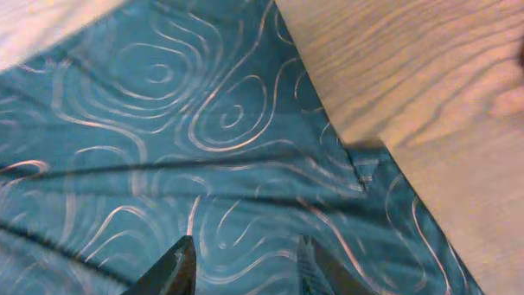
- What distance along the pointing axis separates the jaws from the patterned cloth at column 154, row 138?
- 0.203m.
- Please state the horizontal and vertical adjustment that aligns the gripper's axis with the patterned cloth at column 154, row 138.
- 0.096m left, 0.036m down.
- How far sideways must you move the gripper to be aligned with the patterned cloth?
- 0.096m left.
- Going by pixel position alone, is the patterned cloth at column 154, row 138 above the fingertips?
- Yes.
